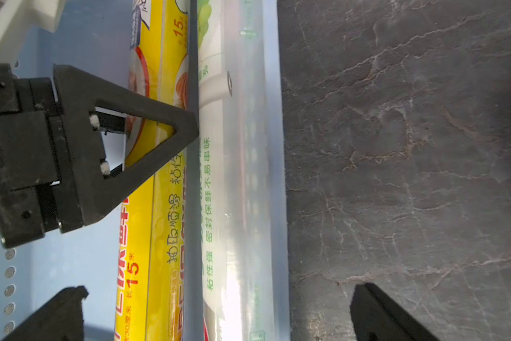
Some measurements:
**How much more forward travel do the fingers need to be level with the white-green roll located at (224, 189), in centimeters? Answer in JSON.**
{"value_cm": 6.8}

